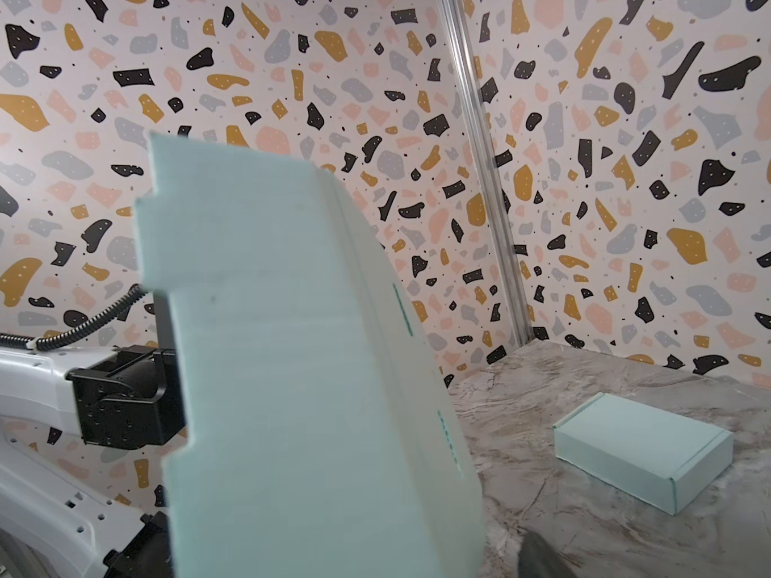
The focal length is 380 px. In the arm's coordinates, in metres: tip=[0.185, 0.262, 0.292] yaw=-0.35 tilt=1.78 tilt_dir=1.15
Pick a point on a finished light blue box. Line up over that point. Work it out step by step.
Finished light blue box: at (660, 455)
Spot straight below the gripper: (384, 552)
Offset right in the picture ≈ 0.243 m
Offset up in the picture ≈ 0.288 m
Picture right, in the arm's axes = (cos(yaw), sin(yaw)) = (cos(-0.35), sin(-0.35)) = (0.939, -0.343)
Picture up, in the arm's axes = (-sin(yaw), cos(yaw)) = (0.343, 0.939)
Move = offset right · picture right + offset up · picture up = 0.243 · (0.939, -0.343) + 0.288 · (0.343, 0.939) = (0.327, 0.187) m
Target = tip + move = (0.185, 0.262) + (0.327, 0.187) = (0.512, 0.449) m
Length of the move = √(0.327² + 0.187²) = 0.377 m
Lined up already (within 0.02 m)? 0.377 ≥ 0.02, so no
